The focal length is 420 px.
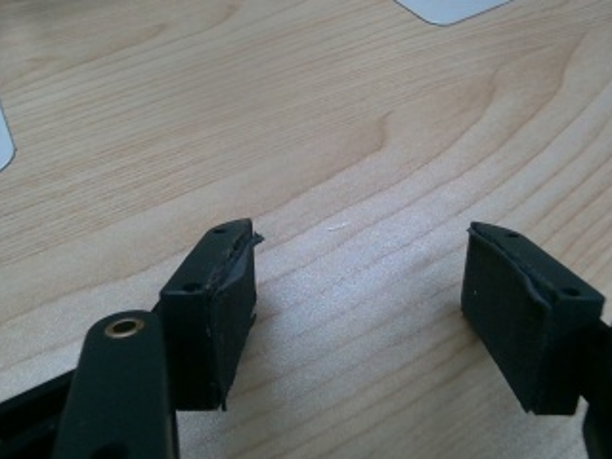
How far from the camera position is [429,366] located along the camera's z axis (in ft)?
0.321

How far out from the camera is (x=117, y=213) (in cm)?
12.4

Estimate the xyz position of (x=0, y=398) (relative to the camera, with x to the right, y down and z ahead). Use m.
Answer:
(-0.068, 0.038, 0.094)

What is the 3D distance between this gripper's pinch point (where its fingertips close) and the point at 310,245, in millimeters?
13

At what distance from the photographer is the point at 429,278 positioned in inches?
4.38

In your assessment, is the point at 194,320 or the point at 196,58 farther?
the point at 196,58

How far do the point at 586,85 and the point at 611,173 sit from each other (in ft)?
0.156

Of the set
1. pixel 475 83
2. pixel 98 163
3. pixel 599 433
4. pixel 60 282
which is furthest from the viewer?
pixel 475 83

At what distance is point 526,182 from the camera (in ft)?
0.427

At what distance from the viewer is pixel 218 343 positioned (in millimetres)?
70

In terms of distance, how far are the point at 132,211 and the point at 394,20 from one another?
0.141 metres

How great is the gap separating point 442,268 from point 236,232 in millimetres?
58

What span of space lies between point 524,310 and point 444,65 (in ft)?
0.413

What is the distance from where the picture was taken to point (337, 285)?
0.360 feet

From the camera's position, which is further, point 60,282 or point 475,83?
point 475,83

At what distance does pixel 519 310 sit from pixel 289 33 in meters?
0.151

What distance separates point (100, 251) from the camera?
11.6 cm

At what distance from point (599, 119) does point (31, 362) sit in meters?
0.192

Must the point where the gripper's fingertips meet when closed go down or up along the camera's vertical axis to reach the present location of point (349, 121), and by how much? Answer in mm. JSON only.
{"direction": "up", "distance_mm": 46}

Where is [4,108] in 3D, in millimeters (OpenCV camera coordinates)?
(-107, -43, 150)

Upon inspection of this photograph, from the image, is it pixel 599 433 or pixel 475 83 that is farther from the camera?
pixel 475 83

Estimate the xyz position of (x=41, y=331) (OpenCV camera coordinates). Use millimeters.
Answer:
(-65, 25, 103)

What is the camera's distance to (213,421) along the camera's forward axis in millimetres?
91

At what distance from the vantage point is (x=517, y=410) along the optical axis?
92 mm

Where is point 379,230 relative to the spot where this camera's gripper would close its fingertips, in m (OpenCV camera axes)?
(0.008, -0.007, 0.007)

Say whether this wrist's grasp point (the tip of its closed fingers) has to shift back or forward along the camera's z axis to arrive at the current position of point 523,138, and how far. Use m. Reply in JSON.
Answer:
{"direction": "forward", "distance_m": 0.029}

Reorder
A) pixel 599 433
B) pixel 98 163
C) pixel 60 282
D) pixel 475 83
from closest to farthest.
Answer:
pixel 599 433
pixel 60 282
pixel 98 163
pixel 475 83
